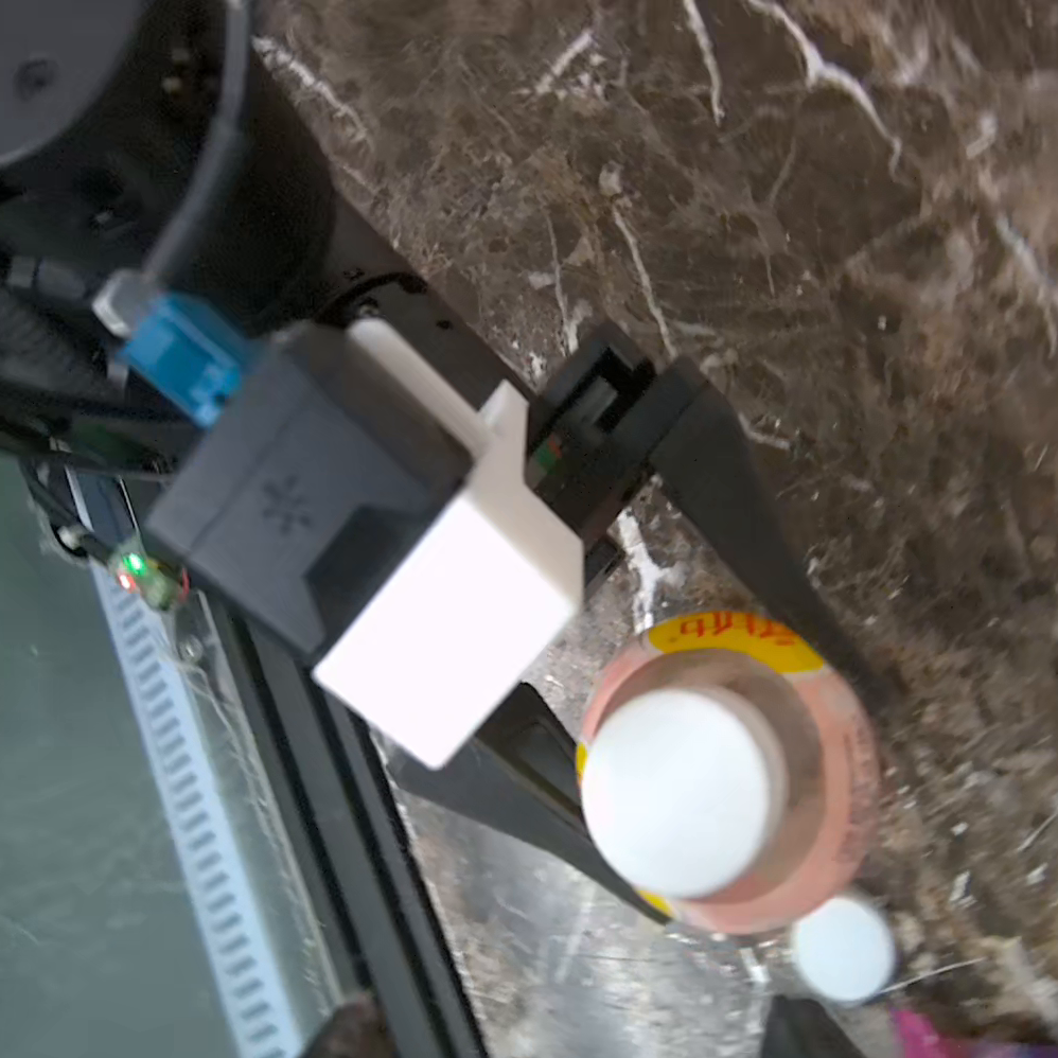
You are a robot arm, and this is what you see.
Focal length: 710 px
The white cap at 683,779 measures 30 millimeters across.
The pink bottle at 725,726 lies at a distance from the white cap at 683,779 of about 10 millimeters.
